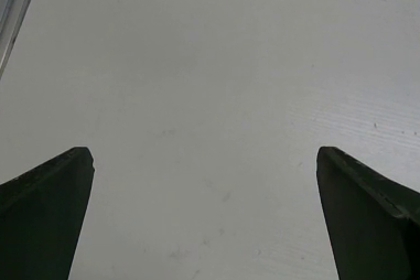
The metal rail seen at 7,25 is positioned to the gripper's left.
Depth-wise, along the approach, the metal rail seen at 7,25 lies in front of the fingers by 31.3 centimeters.
